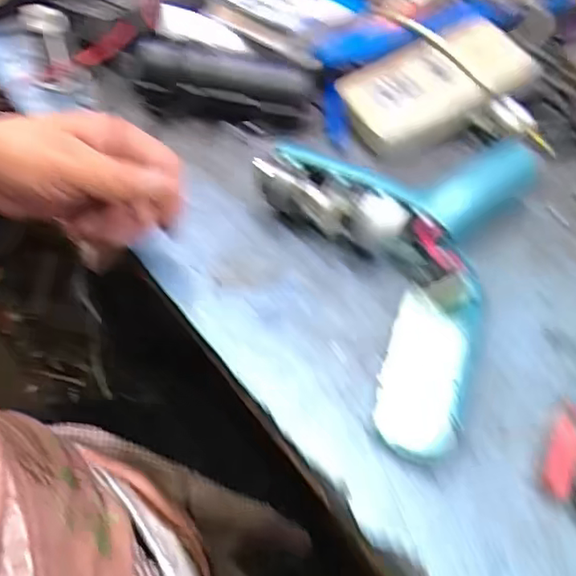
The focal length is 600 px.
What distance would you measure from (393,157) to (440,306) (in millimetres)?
168

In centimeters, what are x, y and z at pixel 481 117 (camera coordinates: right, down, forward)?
(16.1, -14.4, 50.7)

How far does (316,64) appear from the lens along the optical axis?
0.528 metres

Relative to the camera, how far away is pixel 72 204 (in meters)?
0.369

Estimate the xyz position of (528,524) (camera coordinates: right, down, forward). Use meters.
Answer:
(0.130, 0.128, 0.344)

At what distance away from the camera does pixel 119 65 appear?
0.536 metres

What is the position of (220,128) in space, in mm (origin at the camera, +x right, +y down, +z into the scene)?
(-61, -144, 526)

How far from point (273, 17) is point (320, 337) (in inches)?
11.47

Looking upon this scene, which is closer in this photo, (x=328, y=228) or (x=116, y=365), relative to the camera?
(x=328, y=228)

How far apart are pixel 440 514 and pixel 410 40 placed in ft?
1.295

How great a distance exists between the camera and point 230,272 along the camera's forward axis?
43.6 cm

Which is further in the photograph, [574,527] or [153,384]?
[153,384]

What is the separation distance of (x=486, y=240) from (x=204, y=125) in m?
0.261

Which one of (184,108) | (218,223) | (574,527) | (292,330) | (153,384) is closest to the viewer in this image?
(574,527)

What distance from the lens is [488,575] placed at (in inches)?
12.84

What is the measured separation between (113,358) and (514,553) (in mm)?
584

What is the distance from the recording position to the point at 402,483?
347 mm

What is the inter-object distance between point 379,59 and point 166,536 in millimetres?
454

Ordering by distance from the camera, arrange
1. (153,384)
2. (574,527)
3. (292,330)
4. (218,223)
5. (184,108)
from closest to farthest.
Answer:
1. (574,527)
2. (292,330)
3. (218,223)
4. (184,108)
5. (153,384)

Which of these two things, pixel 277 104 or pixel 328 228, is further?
pixel 277 104

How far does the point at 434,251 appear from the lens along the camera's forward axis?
415 mm

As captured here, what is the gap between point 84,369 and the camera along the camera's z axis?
1261 millimetres

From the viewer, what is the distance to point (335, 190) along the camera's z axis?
426mm
